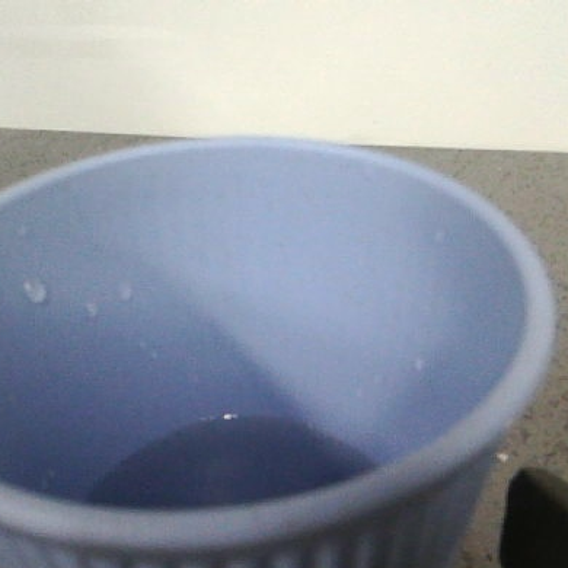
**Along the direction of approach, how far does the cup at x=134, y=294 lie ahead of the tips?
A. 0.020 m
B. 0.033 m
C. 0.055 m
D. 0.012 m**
B

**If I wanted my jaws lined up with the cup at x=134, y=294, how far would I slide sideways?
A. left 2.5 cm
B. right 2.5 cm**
A

